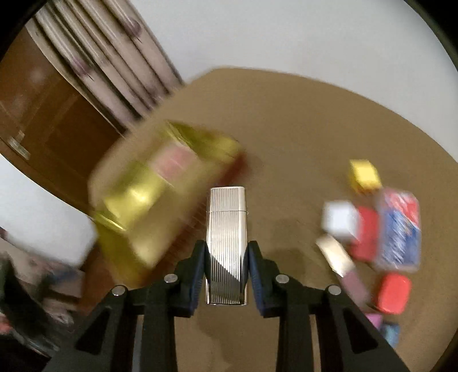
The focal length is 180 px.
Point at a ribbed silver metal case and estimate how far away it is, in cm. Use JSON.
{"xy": [226, 271], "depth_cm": 9.8}
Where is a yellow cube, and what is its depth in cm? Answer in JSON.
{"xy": [365, 178], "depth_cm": 15.2}
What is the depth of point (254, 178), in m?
0.226
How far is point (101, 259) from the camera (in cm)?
101.3
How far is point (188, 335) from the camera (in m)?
0.163
